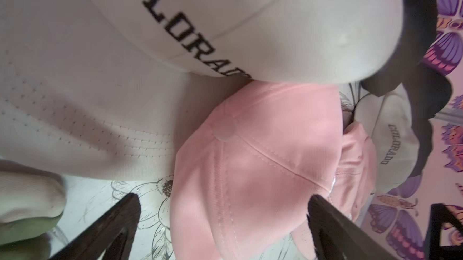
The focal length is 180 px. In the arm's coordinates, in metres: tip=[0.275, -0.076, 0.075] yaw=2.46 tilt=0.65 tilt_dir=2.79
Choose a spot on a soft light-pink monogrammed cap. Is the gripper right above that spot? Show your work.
Soft light-pink monogrammed cap: at (254, 167)
Where the gripper would land: (206, 182)
Offset right in the image ≈ 0.032 m
Offset up in the image ≈ 0.003 m
Image right, in the arm's axes = (cos(yaw), sin(yaw)) = (cos(2.46), sin(2.46)) = (-0.777, 0.630)
Image up, in the arm's axes = (-sin(yaw), cos(yaw)) = (-0.630, -0.777)
Move = offset right × image right + offset up × image up = 0.032 × (-0.777, 0.630) + 0.003 × (-0.630, -0.777) = (-0.027, 0.018) m
Goal = tip + move = (0.275, -0.076) + (-0.027, 0.018) = (0.248, -0.058) m
Length of the move = √((-0.027)² + 0.018²) = 0.032 m
Lined up (within 0.02 m)? 0.032 ≥ 0.02, so no
